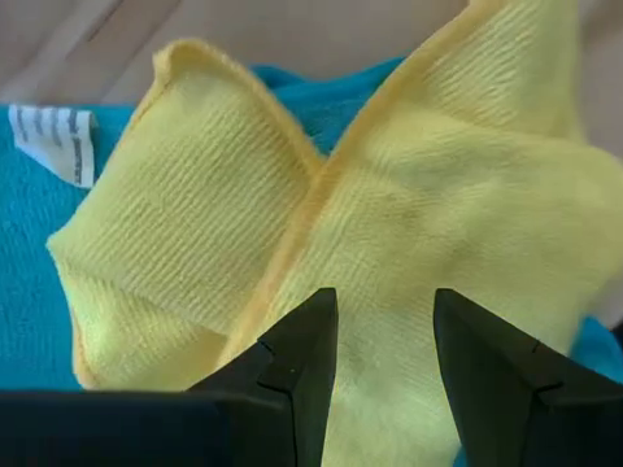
Shift the hand to face the yellow towel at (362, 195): how much over and up or down?
0.7 cm to the left, 2.7 cm up.
